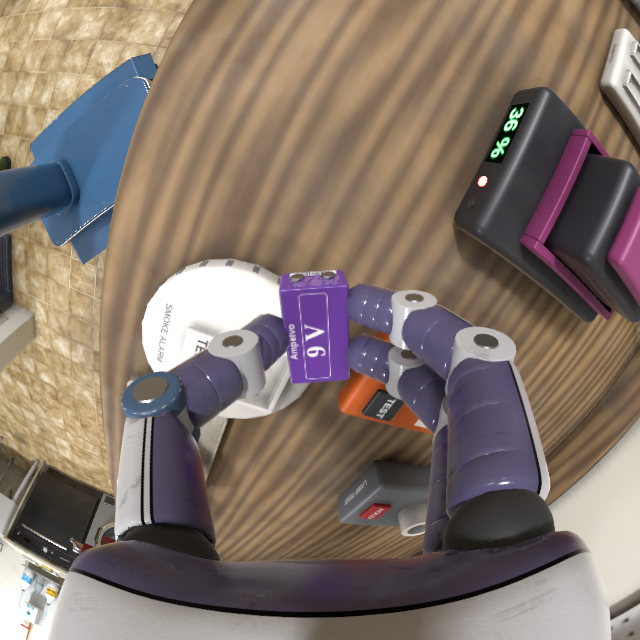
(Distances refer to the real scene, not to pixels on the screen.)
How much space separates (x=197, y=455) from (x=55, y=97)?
1.54 meters

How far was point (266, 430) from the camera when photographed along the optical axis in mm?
287

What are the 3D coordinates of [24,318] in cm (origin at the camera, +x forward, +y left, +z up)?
(108.6, 152.3, 0.8)

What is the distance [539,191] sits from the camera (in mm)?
148

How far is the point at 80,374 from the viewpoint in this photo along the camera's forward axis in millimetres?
1348

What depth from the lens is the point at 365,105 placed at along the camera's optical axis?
15.9cm

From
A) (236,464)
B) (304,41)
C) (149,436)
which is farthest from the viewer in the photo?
(236,464)

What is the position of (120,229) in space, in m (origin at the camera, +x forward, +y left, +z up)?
(0.185, 0.144, 0.065)

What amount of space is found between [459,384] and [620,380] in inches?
18.66

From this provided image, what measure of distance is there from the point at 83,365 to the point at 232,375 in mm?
1759

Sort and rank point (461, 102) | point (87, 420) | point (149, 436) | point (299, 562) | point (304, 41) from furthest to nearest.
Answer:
1. point (87, 420)
2. point (461, 102)
3. point (304, 41)
4. point (149, 436)
5. point (299, 562)

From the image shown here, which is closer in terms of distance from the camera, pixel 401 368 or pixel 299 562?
pixel 299 562

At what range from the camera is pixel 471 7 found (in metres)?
0.12

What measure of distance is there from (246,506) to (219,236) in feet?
1.18

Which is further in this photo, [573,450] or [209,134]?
[573,450]

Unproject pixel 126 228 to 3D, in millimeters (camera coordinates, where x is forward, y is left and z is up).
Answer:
(186, 138, 65)

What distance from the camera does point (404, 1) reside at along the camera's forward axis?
0.12 m

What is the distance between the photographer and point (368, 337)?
0.13 metres

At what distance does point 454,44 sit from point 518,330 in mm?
242

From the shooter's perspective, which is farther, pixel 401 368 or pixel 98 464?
pixel 98 464

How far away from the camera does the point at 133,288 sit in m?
0.21

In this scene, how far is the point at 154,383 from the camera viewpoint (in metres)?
0.08

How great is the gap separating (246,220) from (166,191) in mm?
60
